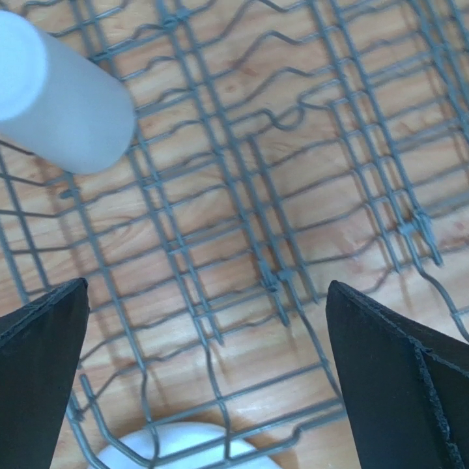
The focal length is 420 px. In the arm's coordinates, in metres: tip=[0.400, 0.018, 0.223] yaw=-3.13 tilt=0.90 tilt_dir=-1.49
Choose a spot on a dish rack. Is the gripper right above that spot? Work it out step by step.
Dish rack: pixel (375, 147)
Going straight down, the gripper lands at: (231, 265)
Gap right in the picture ≈ 0.118 m
Gap up in the picture ≈ 0.099 m
Picture right, in the arm's axes = (cos(yaw), sin(yaw)) = (cos(-3.13), sin(-3.13)) = (-1.000, -0.012)
Picture up, in the arm's axes = (-sin(yaw), cos(yaw)) = (0.012, -1.000)
Move = gap right × picture right + gap up × picture up = 0.118 × (-1.000, -0.012) + 0.099 × (0.012, -1.000) = (-0.117, -0.100) m
Goal = tip + move = (0.400, 0.018) + (-0.117, -0.100) = (0.283, -0.082) m
Length of the move = √((-0.117)² + (-0.100)²) = 0.154 m
Lined up (within 0.02 m)? 0.154 ≥ 0.02, so no
